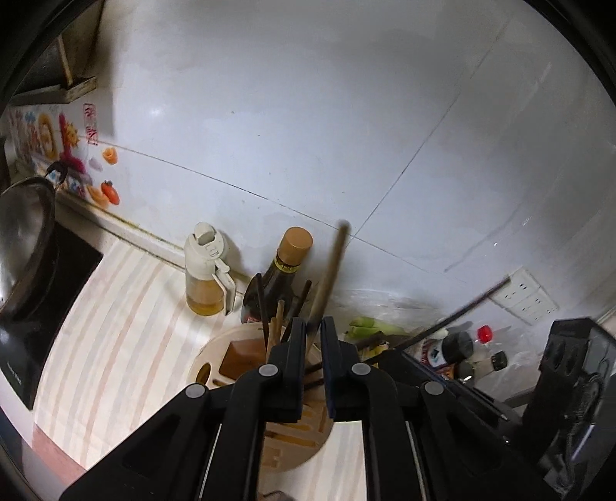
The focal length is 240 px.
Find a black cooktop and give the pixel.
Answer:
(50, 293)

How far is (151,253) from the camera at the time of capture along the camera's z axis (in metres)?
0.399

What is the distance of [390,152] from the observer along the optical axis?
204 mm

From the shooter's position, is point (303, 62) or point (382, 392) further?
point (303, 62)

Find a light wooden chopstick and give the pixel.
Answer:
[331, 270]

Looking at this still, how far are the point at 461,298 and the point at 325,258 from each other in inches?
10.16

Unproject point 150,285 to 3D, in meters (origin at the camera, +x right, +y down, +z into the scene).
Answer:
(-0.299, 0.046, 0.368)

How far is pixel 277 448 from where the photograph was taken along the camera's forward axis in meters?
0.150

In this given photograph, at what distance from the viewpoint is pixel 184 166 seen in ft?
0.848

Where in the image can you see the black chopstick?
(462, 312)

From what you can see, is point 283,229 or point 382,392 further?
point 283,229

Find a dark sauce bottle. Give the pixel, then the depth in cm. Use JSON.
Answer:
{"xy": [285, 270], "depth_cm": 27.5}

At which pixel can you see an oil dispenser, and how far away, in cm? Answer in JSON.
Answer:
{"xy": [206, 270], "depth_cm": 28.4}

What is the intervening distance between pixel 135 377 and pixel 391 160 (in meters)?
0.476

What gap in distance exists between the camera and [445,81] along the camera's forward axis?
13.3 cm

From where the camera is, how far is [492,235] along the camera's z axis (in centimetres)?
24.2

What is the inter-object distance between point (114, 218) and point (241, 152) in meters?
0.361

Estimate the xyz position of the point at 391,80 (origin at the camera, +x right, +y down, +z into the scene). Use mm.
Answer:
(69, -153, 149)

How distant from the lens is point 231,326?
0.386 meters

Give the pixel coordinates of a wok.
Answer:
[23, 239]

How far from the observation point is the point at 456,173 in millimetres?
199

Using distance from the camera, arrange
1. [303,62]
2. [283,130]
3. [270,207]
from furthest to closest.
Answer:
[270,207], [283,130], [303,62]

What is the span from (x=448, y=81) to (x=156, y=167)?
0.362 meters
